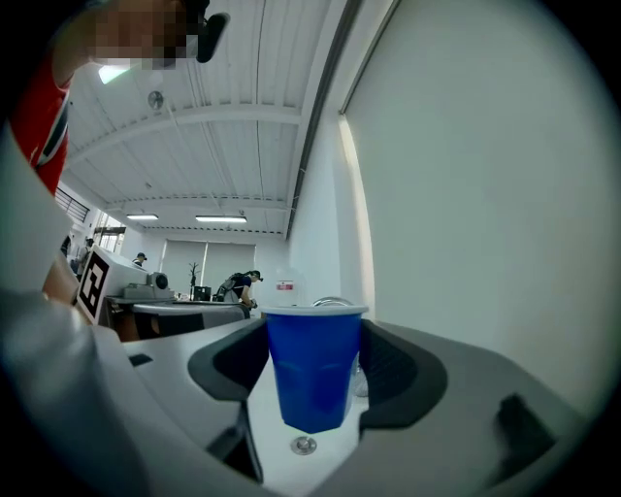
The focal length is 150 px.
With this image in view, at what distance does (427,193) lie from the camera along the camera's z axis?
379mm

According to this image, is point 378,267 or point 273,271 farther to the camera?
point 273,271

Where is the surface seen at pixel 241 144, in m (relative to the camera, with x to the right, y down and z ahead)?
(-0.955, -1.423, 1.638)

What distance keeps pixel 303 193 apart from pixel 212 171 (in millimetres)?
1649

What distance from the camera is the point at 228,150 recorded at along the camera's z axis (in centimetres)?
171.1

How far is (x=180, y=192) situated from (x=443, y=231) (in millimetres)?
3941

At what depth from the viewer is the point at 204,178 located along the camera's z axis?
84.82 inches

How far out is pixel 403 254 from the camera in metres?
0.482

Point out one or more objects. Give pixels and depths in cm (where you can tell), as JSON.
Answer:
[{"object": "blue plastic cup", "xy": [313, 366], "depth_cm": 6.7}, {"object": "drain", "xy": [303, 446]}]

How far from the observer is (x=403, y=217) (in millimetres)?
489

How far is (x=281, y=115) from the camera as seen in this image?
117.0 cm

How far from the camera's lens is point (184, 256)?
376.5 centimetres

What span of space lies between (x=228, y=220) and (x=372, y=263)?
3.238 meters

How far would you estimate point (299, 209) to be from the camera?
2364mm

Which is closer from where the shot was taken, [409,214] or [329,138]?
[409,214]

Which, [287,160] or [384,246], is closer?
[384,246]

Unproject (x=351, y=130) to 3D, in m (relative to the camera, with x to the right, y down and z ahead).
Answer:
(0.306, -0.890, 0.909)

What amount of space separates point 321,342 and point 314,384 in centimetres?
2.9
